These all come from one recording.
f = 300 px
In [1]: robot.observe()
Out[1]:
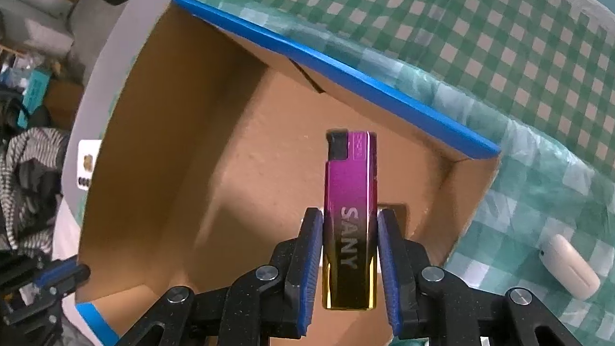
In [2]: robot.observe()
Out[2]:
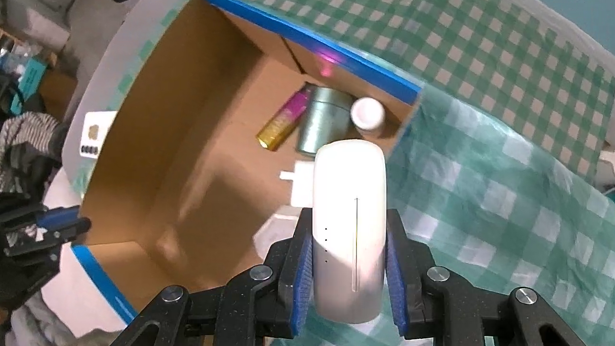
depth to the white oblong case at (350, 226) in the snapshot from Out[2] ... 98 mm
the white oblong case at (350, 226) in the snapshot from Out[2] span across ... 26 mm
